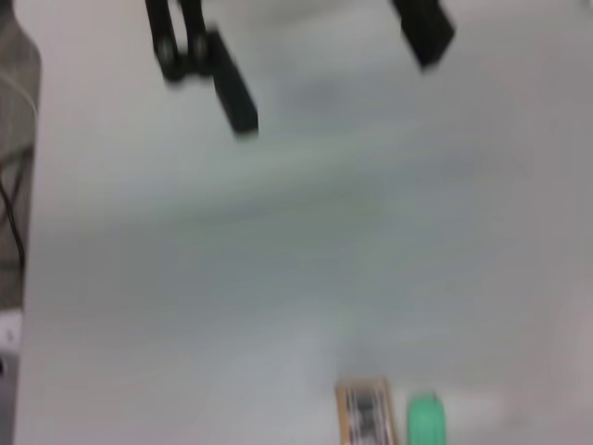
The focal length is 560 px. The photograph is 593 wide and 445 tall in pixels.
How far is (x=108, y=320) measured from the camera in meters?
0.28

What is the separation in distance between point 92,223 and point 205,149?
0.236ft

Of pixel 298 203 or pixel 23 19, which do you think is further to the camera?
pixel 23 19

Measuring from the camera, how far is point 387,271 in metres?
0.27

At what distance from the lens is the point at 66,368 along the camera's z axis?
274mm

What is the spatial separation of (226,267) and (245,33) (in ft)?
0.47

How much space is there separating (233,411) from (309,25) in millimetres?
217

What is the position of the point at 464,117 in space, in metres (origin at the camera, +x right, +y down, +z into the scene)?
(0.083, -0.055, 0.291)

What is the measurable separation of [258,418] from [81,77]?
0.746 ft

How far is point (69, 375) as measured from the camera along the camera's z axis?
27.2 centimetres

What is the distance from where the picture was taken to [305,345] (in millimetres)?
260

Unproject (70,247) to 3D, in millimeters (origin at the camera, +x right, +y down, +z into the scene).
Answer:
(-122, 13, 299)

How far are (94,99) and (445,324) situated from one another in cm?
23.5

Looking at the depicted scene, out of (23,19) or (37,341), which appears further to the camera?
(23,19)

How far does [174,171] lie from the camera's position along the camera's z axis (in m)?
0.31

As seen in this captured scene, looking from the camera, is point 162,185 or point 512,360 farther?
point 162,185

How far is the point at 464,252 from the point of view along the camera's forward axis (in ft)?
0.87

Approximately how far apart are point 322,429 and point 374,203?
10.9cm

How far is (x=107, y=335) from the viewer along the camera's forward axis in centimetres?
27.7

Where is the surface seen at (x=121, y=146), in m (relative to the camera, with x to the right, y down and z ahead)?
(-0.102, -0.043, 0.317)

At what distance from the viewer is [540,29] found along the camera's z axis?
0.30 meters
